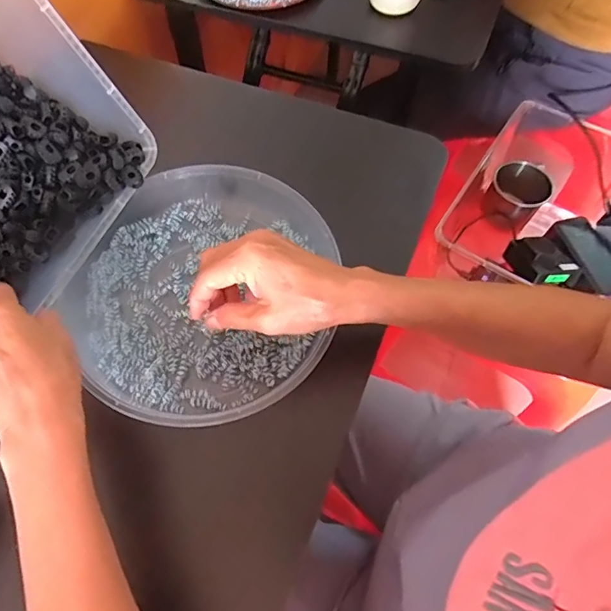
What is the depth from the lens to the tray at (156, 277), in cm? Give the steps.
Edge pixels: (67, 329), (335, 330)
True size across the view ≈ 23.0 cm
Size in pixels = √((335 - 67)² + (330 - 329)²) = 268 px
Focal length ≈ 480 px
Depth = focal length · true size / size in pixels = 480 · 23.0 / 268 = 41.2 cm
